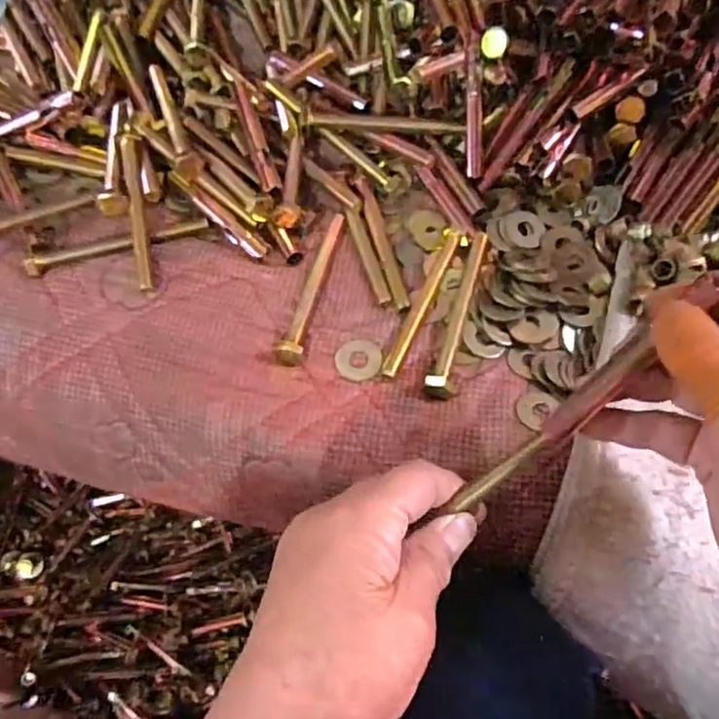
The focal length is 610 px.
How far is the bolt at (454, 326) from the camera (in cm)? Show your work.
Edges: (477, 233), (435, 395)
Physical size ≈ 9.3 cm
Apparent size = √((477 - 435)² + (395 - 233)²) = 167 px
Distance from the camera = focal length · physical size / apparent size = 610 · 9.3 / 167 = 34.0 cm
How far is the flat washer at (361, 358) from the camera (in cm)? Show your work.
Edges: (333, 360), (382, 360)
Physical size ≈ 2.6 cm
Apparent size = 382 - 333 = 49 px
Distance from the camera = focal length · physical size / apparent size = 610 · 2.6 / 49 = 32.4 cm
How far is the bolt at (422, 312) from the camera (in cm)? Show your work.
Edges: (458, 231), (385, 377)
Physical size ≈ 9.2 cm
Apparent size = √((458 - 385)² + (377 - 231)²) = 163 px
Distance from the camera = focal length · physical size / apparent size = 610 · 9.2 / 163 = 34.4 cm
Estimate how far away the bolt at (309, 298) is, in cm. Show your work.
Edges: (335, 214), (287, 366)
Physical size ≈ 9.1 cm
Apparent size = √((335 - 287)² + (366 - 214)²) = 159 px
Distance from the camera = focal length · physical size / apparent size = 610 · 9.1 / 159 = 34.9 cm
